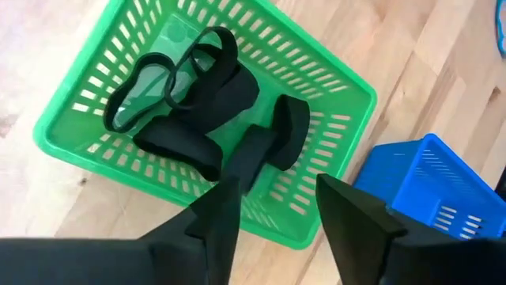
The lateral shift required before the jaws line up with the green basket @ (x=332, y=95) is 0.044 m right.
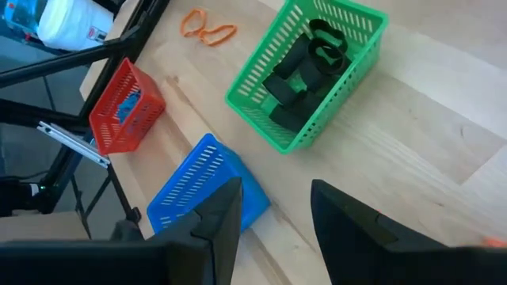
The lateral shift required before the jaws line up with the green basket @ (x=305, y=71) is 0.043 m right.
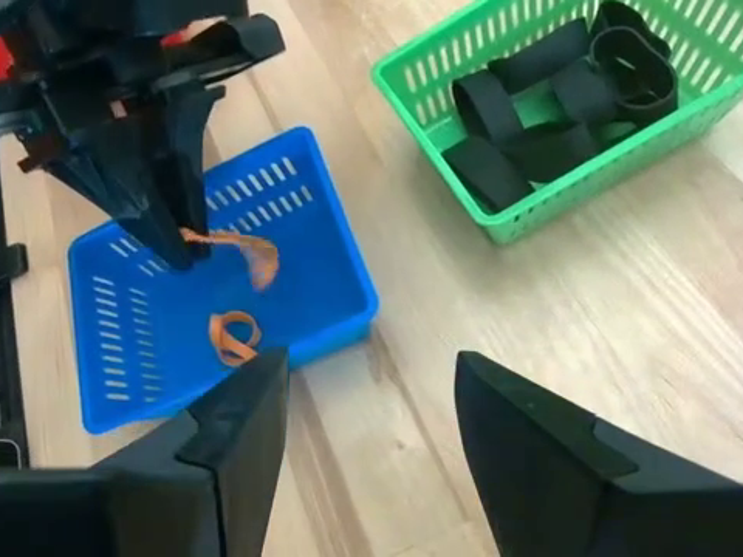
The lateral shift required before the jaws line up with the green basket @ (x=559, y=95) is 0.104 m right.
